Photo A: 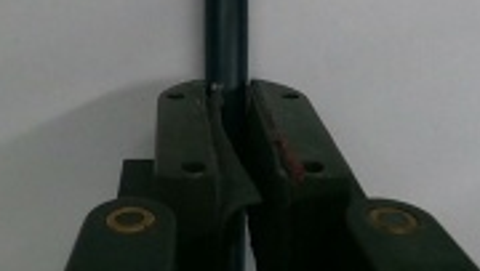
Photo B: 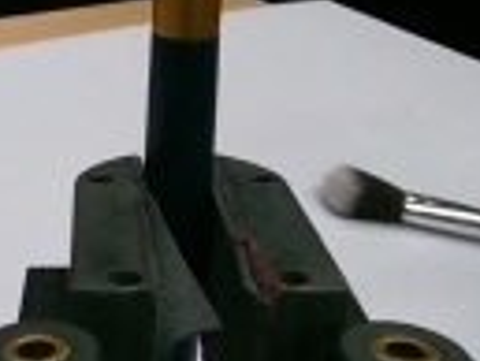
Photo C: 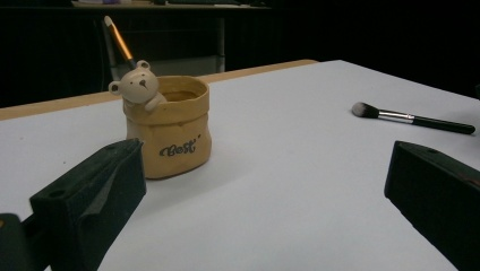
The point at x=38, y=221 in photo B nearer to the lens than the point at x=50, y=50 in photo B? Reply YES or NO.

YES.

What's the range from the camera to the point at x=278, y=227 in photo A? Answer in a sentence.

The depth of the point at x=278, y=227 in photo A is 77 mm.

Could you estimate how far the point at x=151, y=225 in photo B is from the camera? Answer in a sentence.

The point at x=151, y=225 in photo B is at a depth of 82 mm.

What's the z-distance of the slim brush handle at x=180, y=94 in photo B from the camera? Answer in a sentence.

Looking through the camera, the slim brush handle at x=180, y=94 in photo B is about 85 mm away.

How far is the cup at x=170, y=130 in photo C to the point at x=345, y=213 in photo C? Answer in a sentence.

distance from the cup at x=170, y=130 in photo C to the point at x=345, y=213 in photo C is roughly 163 mm

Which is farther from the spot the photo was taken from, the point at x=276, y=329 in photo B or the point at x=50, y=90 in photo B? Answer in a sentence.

Between the point at x=50, y=90 in photo B and the point at x=276, y=329 in photo B, the one that lies farther from the camera is the point at x=50, y=90 in photo B.

